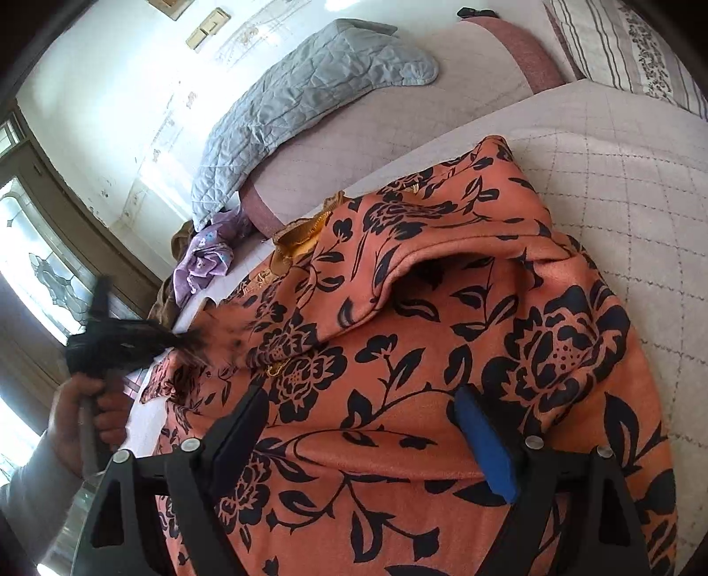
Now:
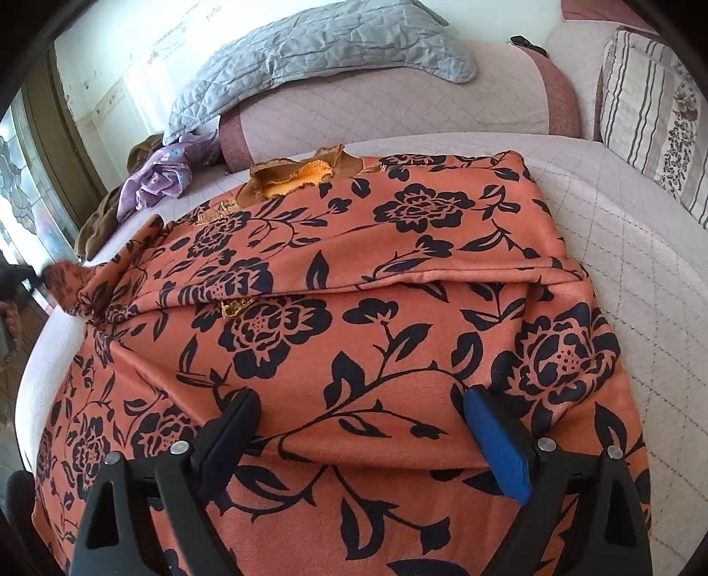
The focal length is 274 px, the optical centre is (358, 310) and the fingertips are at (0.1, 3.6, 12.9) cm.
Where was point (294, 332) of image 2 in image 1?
[320, 379]
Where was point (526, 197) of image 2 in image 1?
[503, 179]
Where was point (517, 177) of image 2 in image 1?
[492, 161]
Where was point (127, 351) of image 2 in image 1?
[200, 417]
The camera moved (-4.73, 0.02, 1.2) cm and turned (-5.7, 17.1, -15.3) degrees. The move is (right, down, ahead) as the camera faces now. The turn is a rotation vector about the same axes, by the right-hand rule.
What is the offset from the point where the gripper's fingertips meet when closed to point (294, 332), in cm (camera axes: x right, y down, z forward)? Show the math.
Match in image 1: (320, 379)
Lens distortion: small
Without the rotation = (320, 379) rotated by (5.7, -17.1, 15.3) degrees = (217, 331)
Disparity in x = 217 - 294 = -77 px
Pixels from centre = 217 - 358 = -141 px
Depth = (focal length * move right - pixels from centre * move ahead) / disparity = (274 * (-4.73) - (-141) * 1.2) / (-77) = (-1296.02 - (-169.2)) / (-77) = -1126.82 / (-77) = 14.6 cm
Right of the camera = (x - centre x) * depth / focal length = (294 - 358) * 14.6 / 274 = -3.4 cm
Down from the camera = (y - centre y) * depth / focal length = (332 - 310) * 14.6 / 274 = 1.2 cm
Offset = (right, down, depth) - fingertips = (-3.4, 1.2, 14.6) - (0.1, 3.6, 12.9) = (-3.5, -2.4, 1.7) cm
Between the fingers? no
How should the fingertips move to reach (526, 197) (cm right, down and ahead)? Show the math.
Match in image 1: (503, 179)
Lens distortion: too large to triangulate
Depth: about 15.1 cm
Right of the camera: about 11.6 cm
Down from the camera: about -7.8 cm
Offset = (right, down, depth) - fingertips = (11.6, -7.8, 15.1) - (0.1, 3.6, 12.9) = (11.5, -11.4, 2.2) cm
Between the fingers? no
